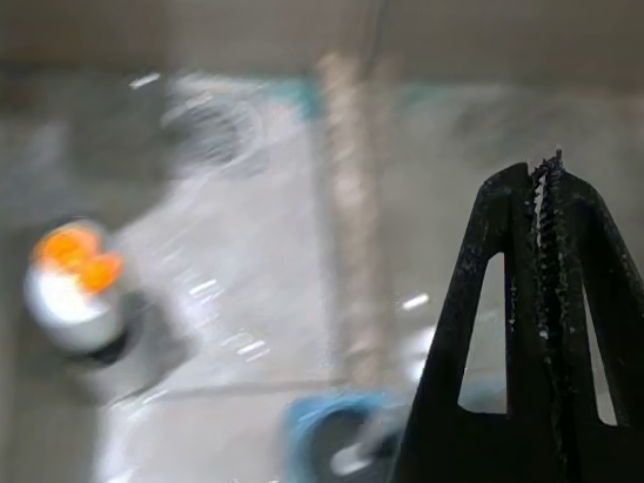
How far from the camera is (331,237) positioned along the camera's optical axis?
825mm

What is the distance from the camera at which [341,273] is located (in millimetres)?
777

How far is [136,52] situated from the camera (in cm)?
84.4

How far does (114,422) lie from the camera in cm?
74.0

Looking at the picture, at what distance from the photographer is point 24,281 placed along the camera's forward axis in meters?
0.776

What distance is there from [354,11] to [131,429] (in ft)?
1.505

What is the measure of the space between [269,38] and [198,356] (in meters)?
0.337

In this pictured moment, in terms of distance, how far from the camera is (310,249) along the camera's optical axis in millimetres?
825

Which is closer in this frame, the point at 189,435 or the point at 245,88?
the point at 189,435

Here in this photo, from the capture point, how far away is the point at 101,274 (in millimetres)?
515

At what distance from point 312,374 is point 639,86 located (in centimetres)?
54.6

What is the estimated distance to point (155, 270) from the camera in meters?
0.798

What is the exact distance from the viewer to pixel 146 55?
0.848m

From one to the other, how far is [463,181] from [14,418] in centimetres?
50.5

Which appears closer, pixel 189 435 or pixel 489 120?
pixel 189 435

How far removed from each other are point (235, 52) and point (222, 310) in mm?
279

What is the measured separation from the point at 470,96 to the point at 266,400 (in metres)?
0.430

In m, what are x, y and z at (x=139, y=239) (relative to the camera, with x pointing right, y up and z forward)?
(-0.179, 0.002, 0.808)

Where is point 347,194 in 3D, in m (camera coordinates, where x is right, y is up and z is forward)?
(0.028, 0.049, 0.803)

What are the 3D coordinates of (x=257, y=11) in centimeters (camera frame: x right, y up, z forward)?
(-6.2, 23.1, 78.0)
